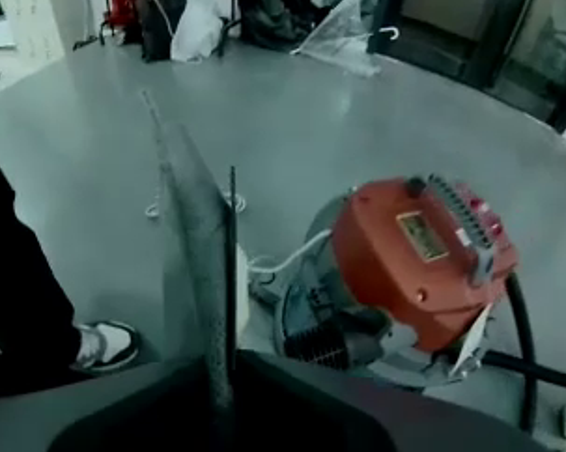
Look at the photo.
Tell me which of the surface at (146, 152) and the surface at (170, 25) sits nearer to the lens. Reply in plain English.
Out of the surface at (146, 152) and the surface at (170, 25), closest to the camera is the surface at (146, 152).
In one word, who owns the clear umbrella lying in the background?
Unknown
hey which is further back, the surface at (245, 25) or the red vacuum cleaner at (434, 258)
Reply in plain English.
In this photo, of the surface at (245, 25) and the red vacuum cleaner at (434, 258), the more distant one is the surface at (245, 25).
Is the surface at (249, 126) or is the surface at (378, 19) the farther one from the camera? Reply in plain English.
Of the surface at (249, 126) and the surface at (378, 19), the one sitting further away is the surface at (378, 19).
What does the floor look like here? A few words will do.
Smooth, plain and greyish
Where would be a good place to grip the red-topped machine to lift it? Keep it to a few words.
By the handle on top
